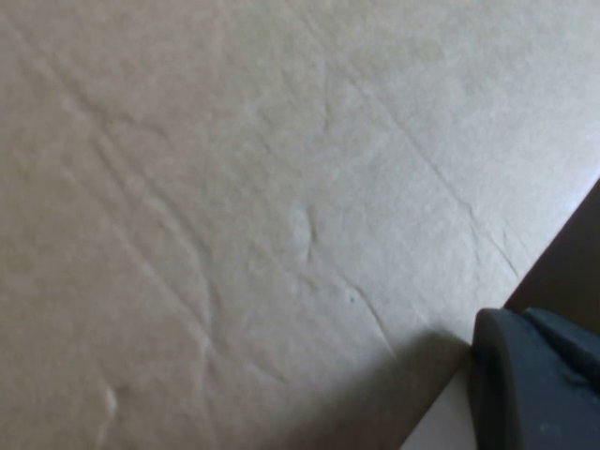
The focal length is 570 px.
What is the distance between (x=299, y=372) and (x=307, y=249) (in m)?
0.02

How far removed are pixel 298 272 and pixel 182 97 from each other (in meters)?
0.03

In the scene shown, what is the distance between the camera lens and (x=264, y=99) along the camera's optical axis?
81mm

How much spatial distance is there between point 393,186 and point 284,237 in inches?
0.79

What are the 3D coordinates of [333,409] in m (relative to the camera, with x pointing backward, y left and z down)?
(-0.076, -0.004, 0.024)

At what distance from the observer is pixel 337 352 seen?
7.7cm

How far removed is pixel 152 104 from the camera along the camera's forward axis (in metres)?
0.07

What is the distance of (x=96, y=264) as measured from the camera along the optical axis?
0.07 meters

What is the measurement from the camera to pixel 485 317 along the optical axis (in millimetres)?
89

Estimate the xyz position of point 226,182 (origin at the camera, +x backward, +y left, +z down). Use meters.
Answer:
(-0.076, 0.010, -0.006)

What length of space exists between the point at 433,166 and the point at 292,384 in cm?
4.1

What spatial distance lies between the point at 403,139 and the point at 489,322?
3.1 cm

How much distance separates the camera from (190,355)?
6.9 centimetres

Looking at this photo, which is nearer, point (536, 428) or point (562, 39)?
point (536, 428)

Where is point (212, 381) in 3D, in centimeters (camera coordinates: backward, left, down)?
(-7.0, 1.1, 1.8)

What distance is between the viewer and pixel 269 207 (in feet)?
0.25

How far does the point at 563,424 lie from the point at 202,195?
5.1cm

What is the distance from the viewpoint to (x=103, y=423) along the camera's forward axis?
0.06 meters

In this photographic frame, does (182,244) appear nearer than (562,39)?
Yes

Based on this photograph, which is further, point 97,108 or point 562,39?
point 562,39

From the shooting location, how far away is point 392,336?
0.267 feet
